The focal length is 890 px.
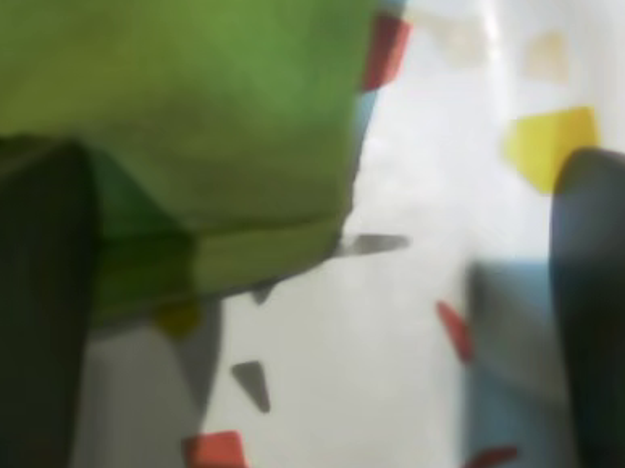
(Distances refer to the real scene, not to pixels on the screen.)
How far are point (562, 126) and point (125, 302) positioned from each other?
0.206 feet

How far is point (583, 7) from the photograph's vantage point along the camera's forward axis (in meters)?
0.11

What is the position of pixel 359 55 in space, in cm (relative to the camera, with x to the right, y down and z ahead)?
(0.6, -2.2, 11.3)

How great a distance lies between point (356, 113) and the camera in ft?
0.38

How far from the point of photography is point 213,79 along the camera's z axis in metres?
0.11

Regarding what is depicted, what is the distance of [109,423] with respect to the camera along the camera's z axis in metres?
0.13

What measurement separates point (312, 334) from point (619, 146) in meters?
0.05

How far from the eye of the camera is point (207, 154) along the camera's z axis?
0.11 meters

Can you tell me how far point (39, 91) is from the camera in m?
0.11

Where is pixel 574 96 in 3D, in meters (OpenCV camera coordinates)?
(0.033, -0.017, 0.112)

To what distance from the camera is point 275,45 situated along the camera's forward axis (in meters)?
0.11

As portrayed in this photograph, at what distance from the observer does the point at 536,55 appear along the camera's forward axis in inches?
4.43

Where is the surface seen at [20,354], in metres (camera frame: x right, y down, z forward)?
(-0.028, 0.012, 0.084)

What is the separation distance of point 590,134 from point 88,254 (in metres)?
0.06

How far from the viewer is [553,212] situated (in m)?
0.11
